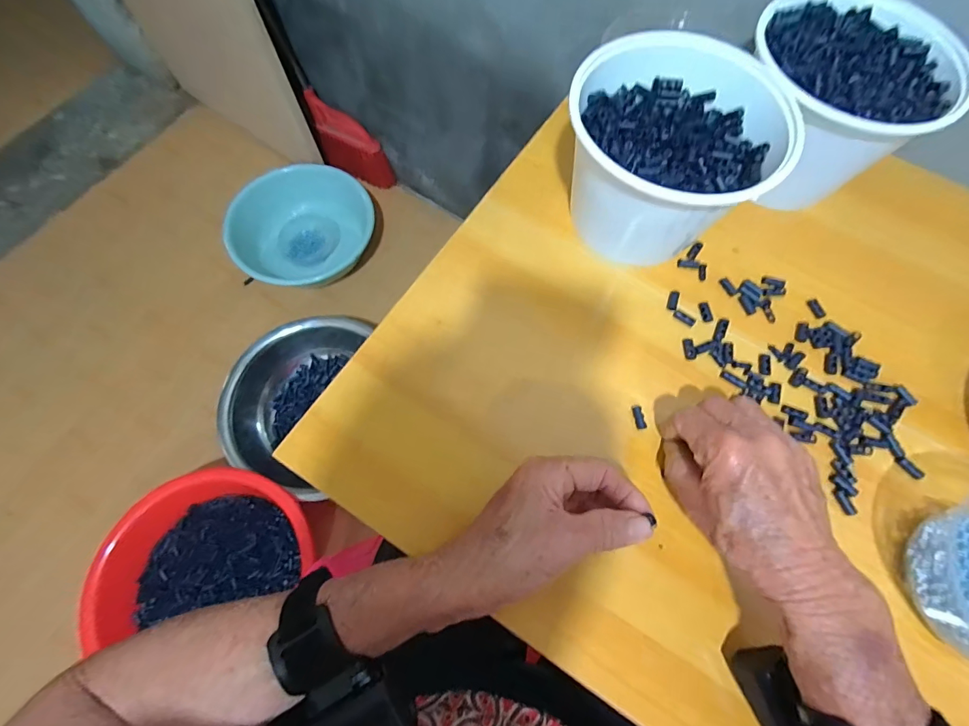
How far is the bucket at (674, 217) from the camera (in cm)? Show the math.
Edges: (573, 133), (805, 133)
Real span ≈ 20.2 cm
Span in pixels = 805 − 573 = 232 px
Focal length ≈ 430 px
Distance = focal length × real span ÷ span in pixels = 430 × 20.2 ÷ 232 = 37.4 cm
